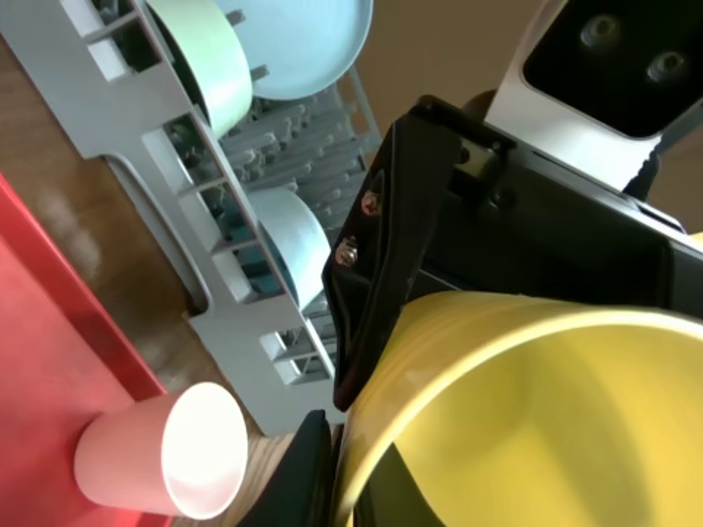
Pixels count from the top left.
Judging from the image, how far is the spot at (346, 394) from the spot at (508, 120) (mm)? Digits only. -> 98
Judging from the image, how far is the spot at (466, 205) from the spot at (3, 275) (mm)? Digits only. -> 272
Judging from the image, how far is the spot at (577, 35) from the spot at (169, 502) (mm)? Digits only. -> 268
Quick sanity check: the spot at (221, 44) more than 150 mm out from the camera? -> yes
